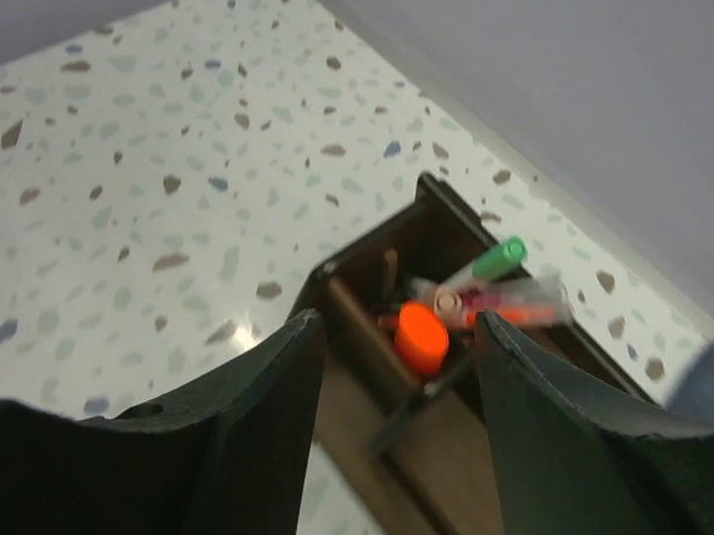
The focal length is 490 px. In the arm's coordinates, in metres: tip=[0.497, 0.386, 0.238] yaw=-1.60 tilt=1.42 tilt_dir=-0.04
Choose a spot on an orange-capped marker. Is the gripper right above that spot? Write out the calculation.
Orange-capped marker: at (421, 338)
Going straight down, the gripper lands at: (367, 432)
Error right in the image ≈ 0.016 m
Error up in the image ≈ 0.018 m
Image right, in the arm's axes = (cos(yaw), sin(yaw)) = (cos(-1.60), sin(-1.60)) = (-0.029, -1.000)
Image up, in the arm's axes = (-sin(yaw), cos(yaw)) = (1.000, -0.029)
Move = error right × image right + error up × image up = 0.016 × (-0.029, -1.000) + 0.018 × (1.000, -0.029) = (0.018, -0.017) m
Goal = tip + move = (0.497, 0.386) + (0.018, -0.017) = (0.515, 0.369) m
Distance to move = √(0.018² + (-0.017)²) = 0.025 m
Lined up (within 0.02 m)? 0.025 ≥ 0.02, so no
